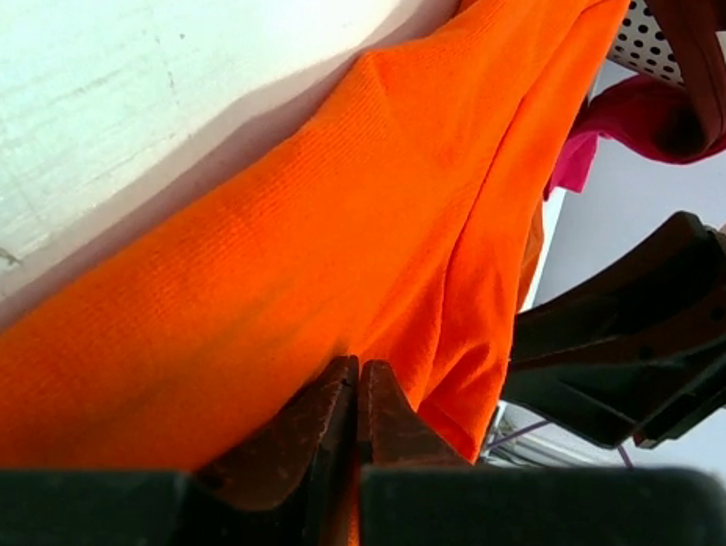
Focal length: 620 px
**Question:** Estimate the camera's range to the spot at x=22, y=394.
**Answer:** 6.3 cm

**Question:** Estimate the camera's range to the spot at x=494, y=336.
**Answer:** 19.6 cm

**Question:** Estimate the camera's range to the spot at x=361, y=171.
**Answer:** 11.4 cm

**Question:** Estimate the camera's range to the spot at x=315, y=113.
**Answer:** 10.0 cm

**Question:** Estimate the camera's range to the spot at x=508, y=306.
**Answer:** 20.2 cm

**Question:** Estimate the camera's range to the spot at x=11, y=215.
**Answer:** 5.6 cm

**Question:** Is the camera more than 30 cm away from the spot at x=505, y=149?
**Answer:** No

